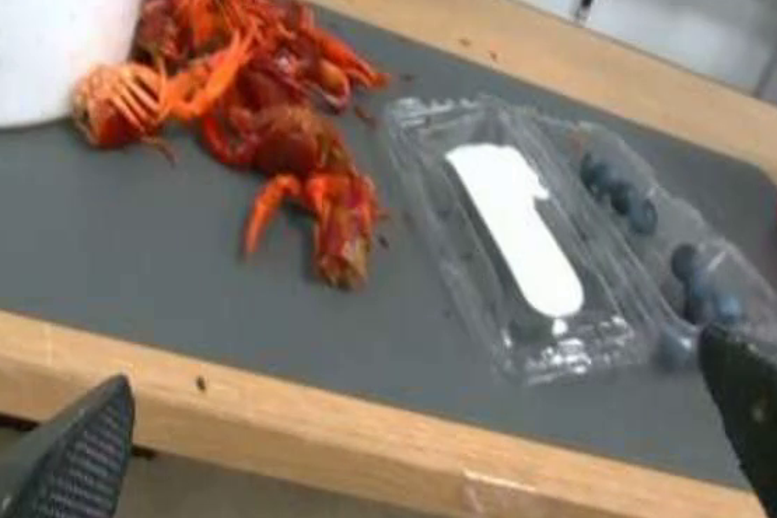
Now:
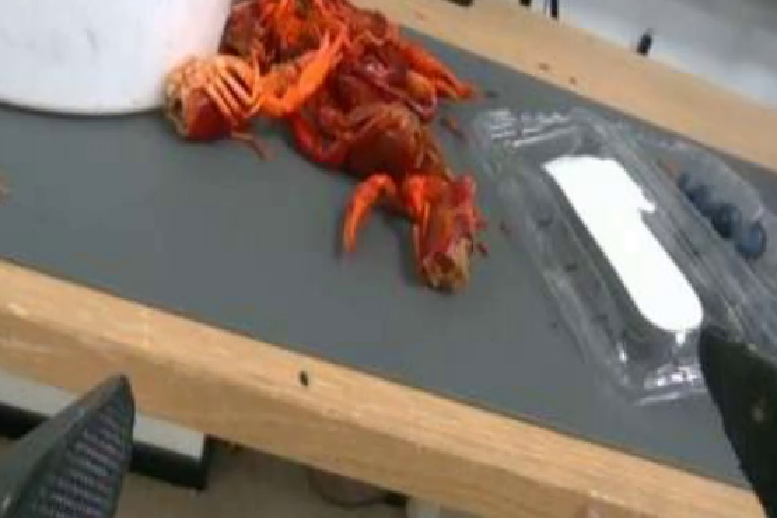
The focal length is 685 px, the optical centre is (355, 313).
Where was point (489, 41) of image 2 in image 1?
[411, 17]
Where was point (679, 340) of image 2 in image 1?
[559, 325]
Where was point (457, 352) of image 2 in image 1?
[350, 347]
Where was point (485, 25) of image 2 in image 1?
[409, 0]
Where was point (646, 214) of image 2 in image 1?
[538, 201]
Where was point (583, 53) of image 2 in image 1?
[506, 24]
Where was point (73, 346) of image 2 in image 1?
out of view
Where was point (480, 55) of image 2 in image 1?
[401, 34]
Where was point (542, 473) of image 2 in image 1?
[421, 459]
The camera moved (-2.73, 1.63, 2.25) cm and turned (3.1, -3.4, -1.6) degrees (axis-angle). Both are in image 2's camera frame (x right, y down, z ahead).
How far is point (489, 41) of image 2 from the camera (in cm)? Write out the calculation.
Match in image 1: (411, 17)
Lens distortion: small, but non-square pixels can throw off triangulation
Estimated depth: about 66.2 cm
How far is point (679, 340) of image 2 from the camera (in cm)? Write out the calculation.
Match in image 1: (559, 325)
Lens distortion: small
Without the rotation = (559, 325) rotated by (-3.1, 3.4, 1.6) degrees = (604, 369)
Shift in x = 604 - 679 = -75 px
Pixels from centre = 604 - 355 = 249 px
Depth = (focal length * move right - pixels from centre * move ahead) / shift = (685 * (-2.73) - 249 * 2.25) / (-75) = (-1870.05 - 560.25) / (-75) = -2430.3 / (-75) = 32.4 cm
